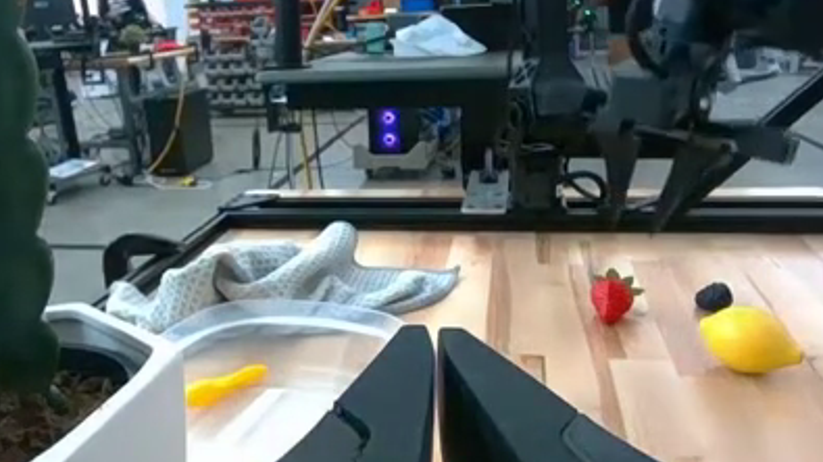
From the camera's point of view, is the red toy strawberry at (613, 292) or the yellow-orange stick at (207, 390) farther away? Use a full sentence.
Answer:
Checking the yellow-orange stick at (207, 390) against the red toy strawberry at (613, 292), the farther from the camera turns out to be the red toy strawberry.
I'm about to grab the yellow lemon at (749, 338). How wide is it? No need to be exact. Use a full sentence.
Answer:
The real-world width of the yellow lemon at (749, 338) is close to 0.05 m.
